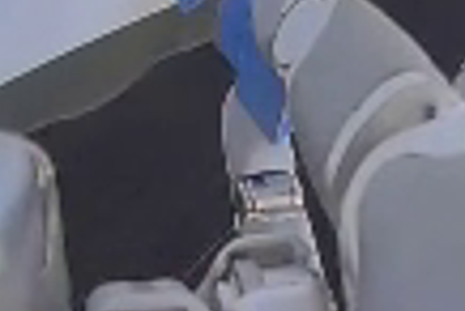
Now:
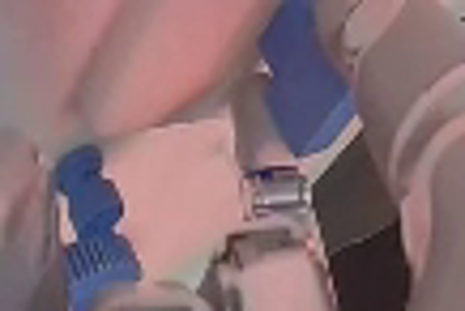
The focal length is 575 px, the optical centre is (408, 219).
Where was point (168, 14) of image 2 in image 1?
out of view
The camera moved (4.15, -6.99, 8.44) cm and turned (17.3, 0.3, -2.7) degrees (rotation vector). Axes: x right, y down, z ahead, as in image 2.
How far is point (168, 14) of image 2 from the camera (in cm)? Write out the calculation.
In image 1: out of view, so can't triangulate
Depth by eye ≈ 10.9 cm
